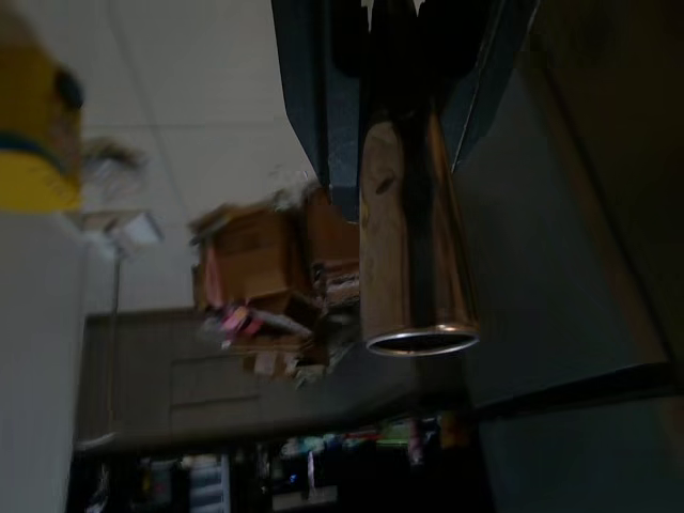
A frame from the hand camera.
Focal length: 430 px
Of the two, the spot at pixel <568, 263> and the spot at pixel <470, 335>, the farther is the spot at pixel <568, 263>.
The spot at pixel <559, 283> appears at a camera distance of 928 mm.
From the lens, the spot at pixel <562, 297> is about 928 mm away.
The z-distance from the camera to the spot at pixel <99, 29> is 867 mm.
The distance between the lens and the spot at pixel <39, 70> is 855 mm.
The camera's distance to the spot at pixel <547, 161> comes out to 888 mm.
